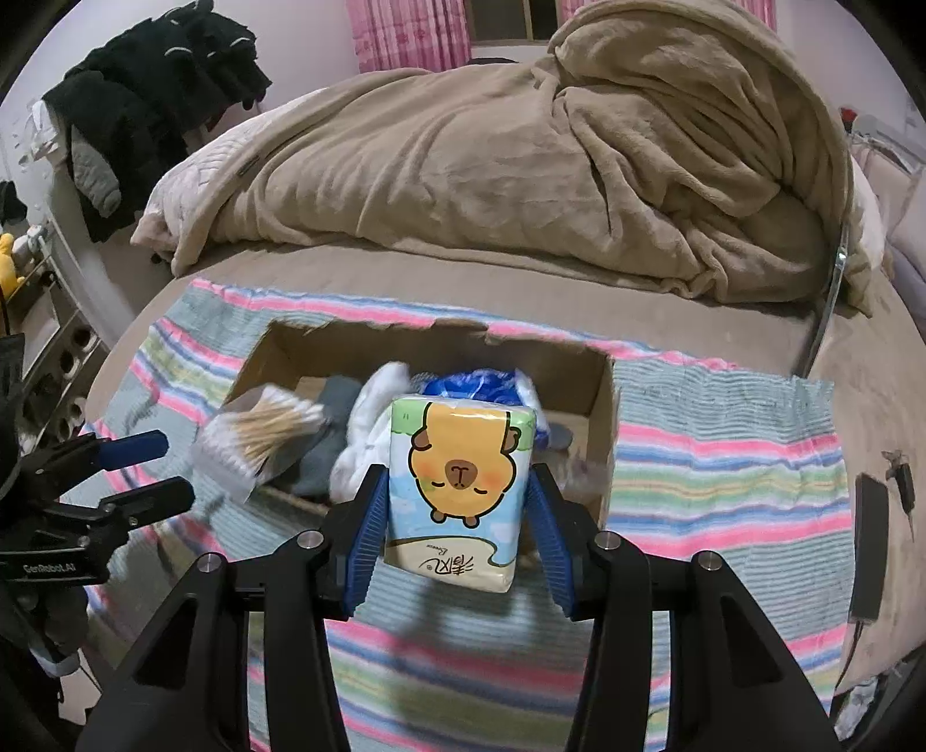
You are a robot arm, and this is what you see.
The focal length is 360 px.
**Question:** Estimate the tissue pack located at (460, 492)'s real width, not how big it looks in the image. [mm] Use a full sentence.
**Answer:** From the image, the width of the tissue pack located at (460, 492) is estimated at 44mm.

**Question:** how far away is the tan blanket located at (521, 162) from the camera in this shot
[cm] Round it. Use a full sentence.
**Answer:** The z-distance from the camera to the tan blanket located at (521, 162) is 35cm.

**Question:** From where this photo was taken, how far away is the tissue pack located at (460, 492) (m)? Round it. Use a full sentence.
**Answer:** In camera coordinates, the tissue pack located at (460, 492) has a depth of 0.11m.

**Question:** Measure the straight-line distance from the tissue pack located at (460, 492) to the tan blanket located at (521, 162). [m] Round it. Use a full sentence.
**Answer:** Going straight from the tissue pack located at (460, 492) to the tan blanket located at (521, 162) covers 0.37m.

